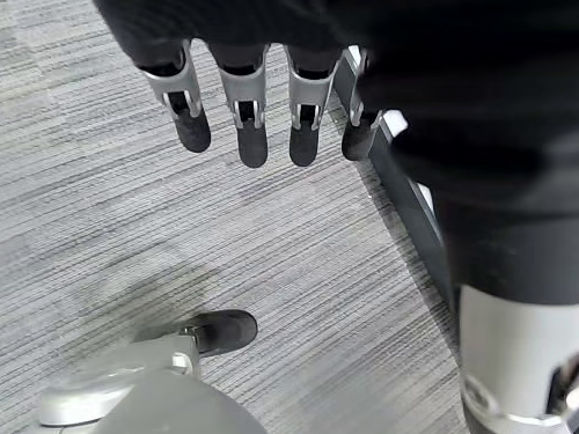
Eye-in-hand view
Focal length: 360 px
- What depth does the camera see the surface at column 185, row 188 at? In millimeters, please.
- Maybe 567 millimeters.
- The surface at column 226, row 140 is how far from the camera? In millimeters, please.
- It's 595 millimeters away.
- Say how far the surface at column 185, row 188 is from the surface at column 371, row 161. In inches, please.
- I get 12.8 inches.
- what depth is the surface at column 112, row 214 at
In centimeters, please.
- It's about 53.5 centimeters away.
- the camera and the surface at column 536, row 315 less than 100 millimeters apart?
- Yes
